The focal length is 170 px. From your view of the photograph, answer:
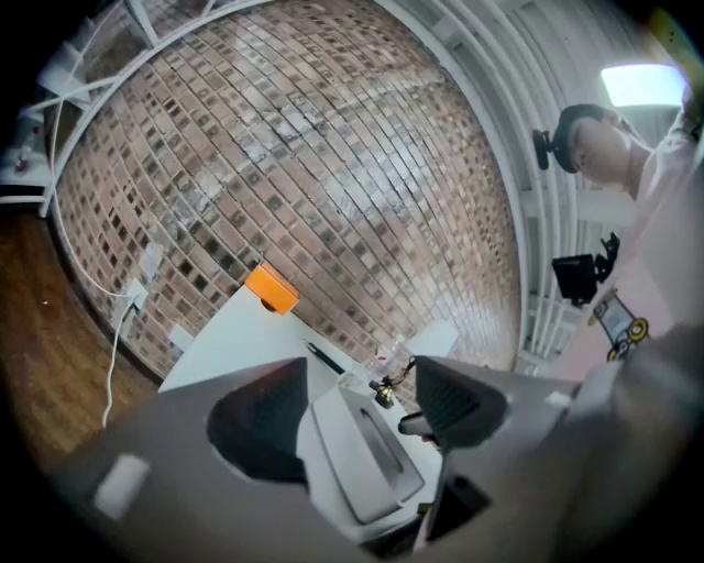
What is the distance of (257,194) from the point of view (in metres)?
0.44

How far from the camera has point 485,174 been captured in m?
0.81

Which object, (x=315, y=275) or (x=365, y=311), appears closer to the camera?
(x=315, y=275)

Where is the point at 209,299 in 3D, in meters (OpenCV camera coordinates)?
(-0.505, 0.069, 0.450)

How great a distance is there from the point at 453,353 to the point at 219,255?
1470mm

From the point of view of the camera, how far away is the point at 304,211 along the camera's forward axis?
0.51 m

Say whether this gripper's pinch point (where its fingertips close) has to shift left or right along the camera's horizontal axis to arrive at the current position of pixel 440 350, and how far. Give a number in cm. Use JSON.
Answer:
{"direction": "right", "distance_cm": 28.2}

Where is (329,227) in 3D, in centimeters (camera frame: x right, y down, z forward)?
(-10.0, -18.2, 55.5)

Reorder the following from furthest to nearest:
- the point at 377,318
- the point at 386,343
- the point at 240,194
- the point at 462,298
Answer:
the point at 462,298, the point at 377,318, the point at 386,343, the point at 240,194

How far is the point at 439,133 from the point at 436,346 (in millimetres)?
990

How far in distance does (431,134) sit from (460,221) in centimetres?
47.2

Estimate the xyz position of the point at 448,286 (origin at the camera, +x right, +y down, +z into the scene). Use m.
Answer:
(0.503, 0.040, 0.860)

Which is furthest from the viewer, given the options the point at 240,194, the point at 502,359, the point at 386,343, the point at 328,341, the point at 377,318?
the point at 502,359

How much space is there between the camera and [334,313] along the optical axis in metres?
0.64

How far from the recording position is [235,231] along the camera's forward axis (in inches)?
17.49

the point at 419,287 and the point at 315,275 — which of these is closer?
the point at 315,275

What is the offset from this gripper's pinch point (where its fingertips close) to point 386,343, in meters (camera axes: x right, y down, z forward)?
(0.096, 0.182, 0.467)

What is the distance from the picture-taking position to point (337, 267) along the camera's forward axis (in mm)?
600

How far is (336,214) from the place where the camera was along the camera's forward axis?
555 mm

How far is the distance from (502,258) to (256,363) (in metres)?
1.59

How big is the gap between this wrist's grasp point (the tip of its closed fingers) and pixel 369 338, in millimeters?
660

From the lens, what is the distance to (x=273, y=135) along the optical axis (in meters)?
0.41

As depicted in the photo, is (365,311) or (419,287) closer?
(365,311)

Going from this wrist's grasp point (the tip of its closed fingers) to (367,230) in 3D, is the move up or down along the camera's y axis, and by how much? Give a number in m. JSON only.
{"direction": "up", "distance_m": 0.239}

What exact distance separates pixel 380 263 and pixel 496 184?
3.630 ft

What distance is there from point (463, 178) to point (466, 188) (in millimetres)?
59

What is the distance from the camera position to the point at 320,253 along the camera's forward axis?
1.858ft
